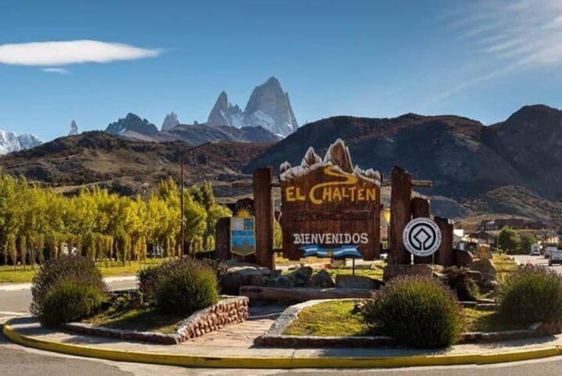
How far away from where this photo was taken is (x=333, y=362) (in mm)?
11891

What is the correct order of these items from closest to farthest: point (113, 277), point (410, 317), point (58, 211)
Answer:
point (410, 317), point (113, 277), point (58, 211)

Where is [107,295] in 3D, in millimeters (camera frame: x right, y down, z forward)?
(-4340, 2672, 17172)

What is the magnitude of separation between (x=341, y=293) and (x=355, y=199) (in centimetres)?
374

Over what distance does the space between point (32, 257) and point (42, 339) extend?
35.6 metres

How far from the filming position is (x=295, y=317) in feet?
48.3

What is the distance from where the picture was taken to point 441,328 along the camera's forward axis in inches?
504

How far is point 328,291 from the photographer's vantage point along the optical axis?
2000cm

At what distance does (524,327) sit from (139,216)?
50.9 meters

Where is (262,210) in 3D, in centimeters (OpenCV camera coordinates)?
(-64, 76, 2327)

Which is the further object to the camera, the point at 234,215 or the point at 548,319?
the point at 234,215

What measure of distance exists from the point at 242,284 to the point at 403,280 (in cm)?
826

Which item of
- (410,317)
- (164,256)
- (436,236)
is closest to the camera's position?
(410,317)

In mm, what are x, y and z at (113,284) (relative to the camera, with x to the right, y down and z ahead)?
(-8343, 4791, 34188)

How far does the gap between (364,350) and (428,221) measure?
915 centimetres

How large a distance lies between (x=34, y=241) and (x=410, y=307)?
133 feet

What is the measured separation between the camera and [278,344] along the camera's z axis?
43.7ft

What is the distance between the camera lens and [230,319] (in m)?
16.7

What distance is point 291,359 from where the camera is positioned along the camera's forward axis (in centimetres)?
1201

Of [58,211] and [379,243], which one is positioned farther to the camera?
[58,211]

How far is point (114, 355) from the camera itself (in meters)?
12.9

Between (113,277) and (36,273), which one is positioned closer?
(36,273)

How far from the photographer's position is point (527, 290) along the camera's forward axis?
14523 mm
